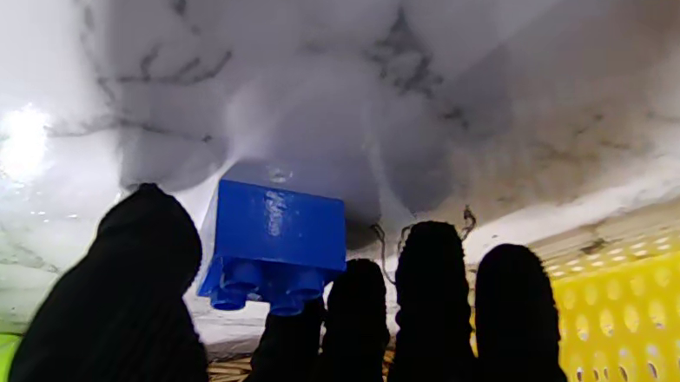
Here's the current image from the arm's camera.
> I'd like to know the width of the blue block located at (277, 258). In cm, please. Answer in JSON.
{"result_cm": 3.1}
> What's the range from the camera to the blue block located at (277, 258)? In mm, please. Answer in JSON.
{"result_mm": 107}
